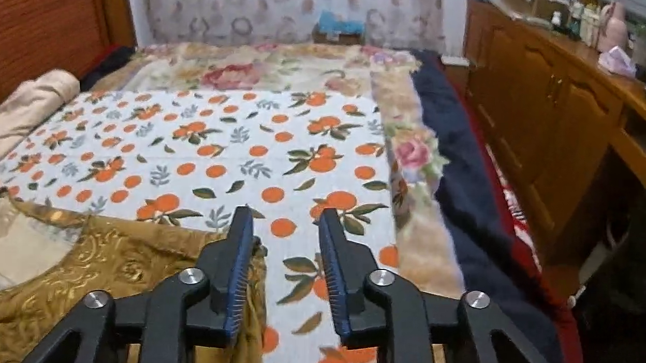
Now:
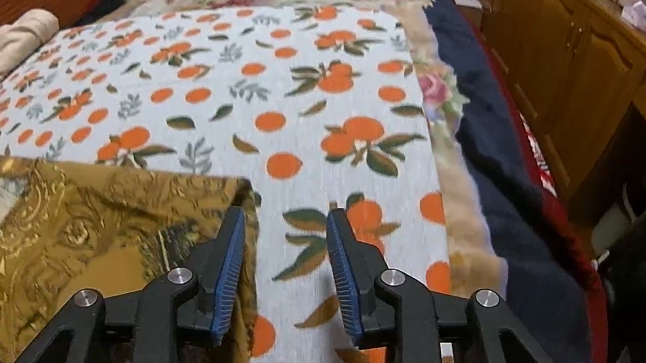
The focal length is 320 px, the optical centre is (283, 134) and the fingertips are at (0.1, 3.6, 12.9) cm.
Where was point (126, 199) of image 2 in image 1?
[171, 248]
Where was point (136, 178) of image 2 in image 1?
[177, 233]
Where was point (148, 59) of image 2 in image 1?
[170, 135]
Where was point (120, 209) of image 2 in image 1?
[168, 255]
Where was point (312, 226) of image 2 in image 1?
[303, 269]
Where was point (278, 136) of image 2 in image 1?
[279, 206]
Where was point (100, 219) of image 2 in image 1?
[151, 262]
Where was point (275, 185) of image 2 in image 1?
[277, 241]
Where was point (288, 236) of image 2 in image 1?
[286, 275]
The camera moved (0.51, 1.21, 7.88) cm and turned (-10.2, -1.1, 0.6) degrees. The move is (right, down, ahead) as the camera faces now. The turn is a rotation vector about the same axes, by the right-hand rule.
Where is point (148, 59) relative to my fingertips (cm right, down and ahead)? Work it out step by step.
Same point in image 1: (170, 135)
Lens distortion: too large to triangulate
Depth ≈ 31.3 cm
Right of the camera ≈ -14.4 cm
Down from the camera ≈ -8.0 cm
Offset = (right, down, depth) - fingertips = (-14.4, -8.0, 31.3) - (0.1, 3.6, 12.9) = (-14.5, -11.6, 18.4) cm
Would closing now pinch that exact spot? no
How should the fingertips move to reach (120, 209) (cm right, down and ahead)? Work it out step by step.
Same point in image 1: (168, 255)
Lens distortion: large, but it mostly cancels out here
Without the rotation = (168, 255) rotated by (10.2, 1.1, -0.6) degrees = (181, 194)
Disparity in x = 181 - 120 = 61 px
Pixels from centre = 181 - 283 = -102 px
Depth = (focal length · move right - pixels from centre · move ahead) / disparity = (320 · 0.51 - (-102) · 7.88) / 61 = (163.2 - (-803.76)) / 61 = 966.96 / 61 = 15.9 cm
Right of the camera ≈ -9.1 cm
Down from the camera ≈ 4.2 cm
Offset = (right, down, depth) - fingertips = (-9.1, 4.2, 15.9) - (0.1, 3.6, 12.9) = (-9.2, 0.6, 3.0) cm
Would closing now pinch that exact spot? no
